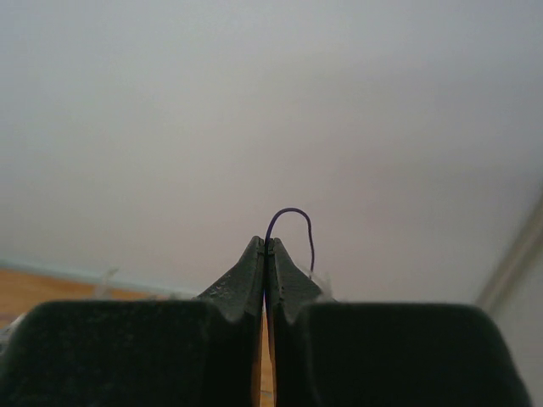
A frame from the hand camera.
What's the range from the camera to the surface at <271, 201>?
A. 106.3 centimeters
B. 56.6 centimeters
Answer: B
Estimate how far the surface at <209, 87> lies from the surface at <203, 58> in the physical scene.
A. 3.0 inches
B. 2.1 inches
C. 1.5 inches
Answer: C
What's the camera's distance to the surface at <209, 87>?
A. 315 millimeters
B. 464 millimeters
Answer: B
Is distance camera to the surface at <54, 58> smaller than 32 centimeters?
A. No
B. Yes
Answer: A
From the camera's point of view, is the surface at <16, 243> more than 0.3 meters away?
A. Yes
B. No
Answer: A
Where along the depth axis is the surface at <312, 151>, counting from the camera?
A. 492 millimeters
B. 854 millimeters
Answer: A
